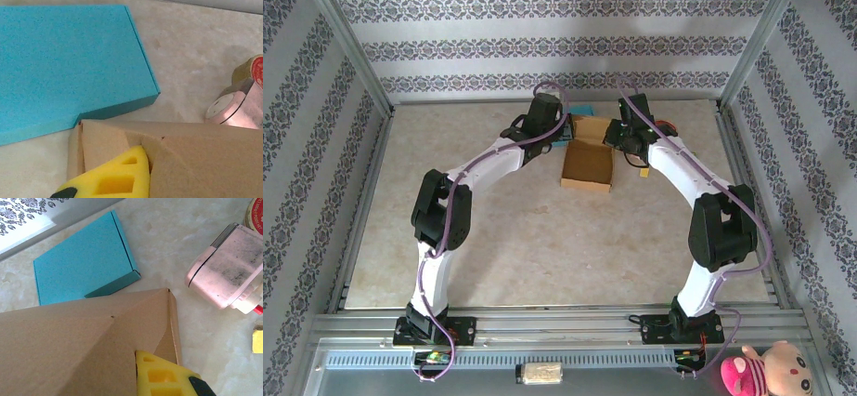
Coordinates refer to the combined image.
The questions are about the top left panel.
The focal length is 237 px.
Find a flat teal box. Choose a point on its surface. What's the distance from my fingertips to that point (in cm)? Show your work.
Where the fingertips would meet: pixel (152, 162), depth ≈ 9.4 cm
Flat teal box: pixel (41, 62), depth ≈ 23.1 cm
Forward = object depth - fingertip depth = 23.1 - 9.4 = 13.7 cm
Right of the fingertips ≈ -10.8 cm
Down from the fingertips ≈ -4.8 cm
Straight-line distance = √(forward² + right² + down²) = √(13.7² + (-10.8)² + (-4.8)²) = 18.1 cm
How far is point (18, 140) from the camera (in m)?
0.218
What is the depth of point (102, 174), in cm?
7.1
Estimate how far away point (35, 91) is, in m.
0.218
